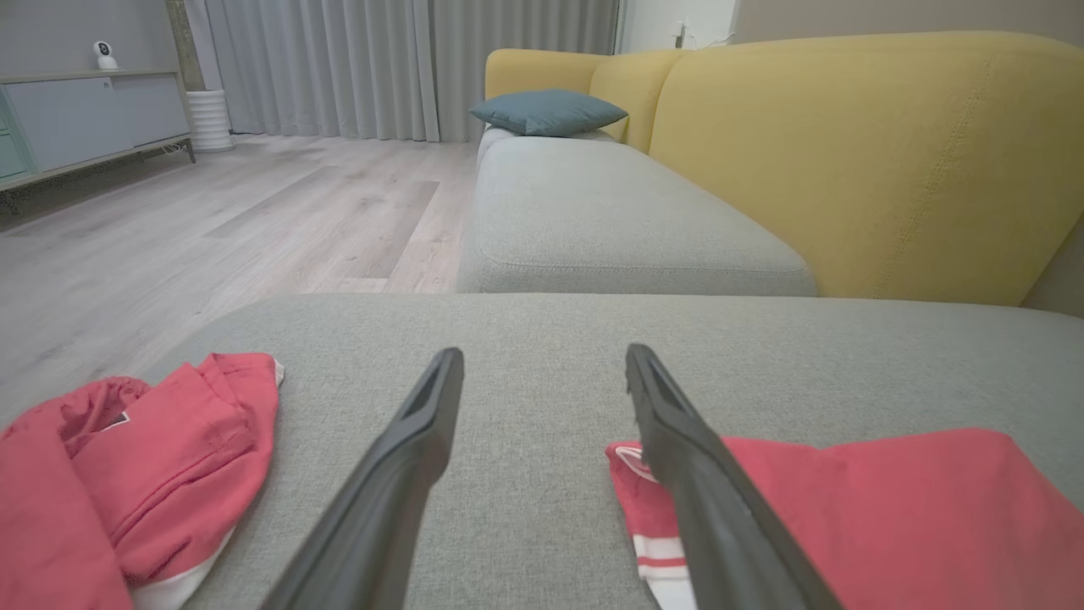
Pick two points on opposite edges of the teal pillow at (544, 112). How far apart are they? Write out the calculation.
Actual size ≈ 65.4 cm
Endpoints: (470, 112), (626, 112)
Size in pixels = 626 - 470 = 156 px
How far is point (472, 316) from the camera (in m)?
0.379
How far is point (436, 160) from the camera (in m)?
2.786
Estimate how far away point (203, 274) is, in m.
1.197
